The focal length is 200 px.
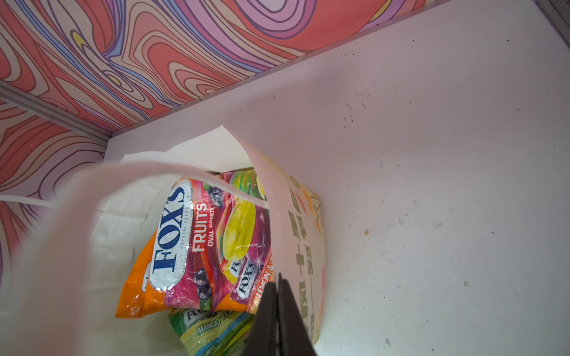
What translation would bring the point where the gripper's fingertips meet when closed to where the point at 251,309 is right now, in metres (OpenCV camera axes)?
(-0.016, 0.047, 0.062)

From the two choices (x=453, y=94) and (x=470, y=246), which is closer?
(x=470, y=246)

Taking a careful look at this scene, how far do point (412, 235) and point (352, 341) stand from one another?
16.7 centimetres

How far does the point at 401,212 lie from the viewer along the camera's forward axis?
307 mm

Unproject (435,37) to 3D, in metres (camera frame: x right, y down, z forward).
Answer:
(0.301, -0.243, 0.369)

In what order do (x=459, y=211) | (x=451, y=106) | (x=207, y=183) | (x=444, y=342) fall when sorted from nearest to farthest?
(x=207, y=183) → (x=444, y=342) → (x=459, y=211) → (x=451, y=106)

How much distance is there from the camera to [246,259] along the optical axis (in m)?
0.164

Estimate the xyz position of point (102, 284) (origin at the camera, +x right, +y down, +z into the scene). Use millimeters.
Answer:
(-163, 96, 190)

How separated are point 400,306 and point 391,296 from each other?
15 mm

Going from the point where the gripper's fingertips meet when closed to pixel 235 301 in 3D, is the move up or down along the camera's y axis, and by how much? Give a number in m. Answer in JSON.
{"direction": "down", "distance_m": 0.042}

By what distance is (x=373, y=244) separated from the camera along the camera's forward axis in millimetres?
308

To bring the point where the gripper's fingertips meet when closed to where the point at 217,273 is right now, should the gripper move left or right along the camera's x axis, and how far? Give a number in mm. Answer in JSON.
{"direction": "left", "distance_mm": 46}

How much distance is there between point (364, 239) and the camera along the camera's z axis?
31.4cm

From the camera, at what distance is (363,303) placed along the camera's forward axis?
0.953 ft

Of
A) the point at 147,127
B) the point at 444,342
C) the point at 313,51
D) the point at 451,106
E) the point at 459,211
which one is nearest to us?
the point at 444,342

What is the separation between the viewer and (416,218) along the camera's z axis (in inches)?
11.70

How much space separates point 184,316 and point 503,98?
0.497m

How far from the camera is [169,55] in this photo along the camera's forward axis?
50.0 cm

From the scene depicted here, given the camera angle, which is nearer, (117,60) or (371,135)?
(371,135)

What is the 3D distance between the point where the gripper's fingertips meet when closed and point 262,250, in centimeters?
6.9

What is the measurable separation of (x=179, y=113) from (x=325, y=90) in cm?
43.7

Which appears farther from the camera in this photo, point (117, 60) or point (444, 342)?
point (117, 60)

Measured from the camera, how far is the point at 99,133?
736 millimetres

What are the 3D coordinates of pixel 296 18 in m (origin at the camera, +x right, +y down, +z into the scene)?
(0.049, -0.324, 0.433)

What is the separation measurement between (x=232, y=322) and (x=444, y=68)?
47.9 cm

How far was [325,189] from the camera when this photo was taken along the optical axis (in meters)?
0.363

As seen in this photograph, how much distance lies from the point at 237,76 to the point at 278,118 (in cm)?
20.6
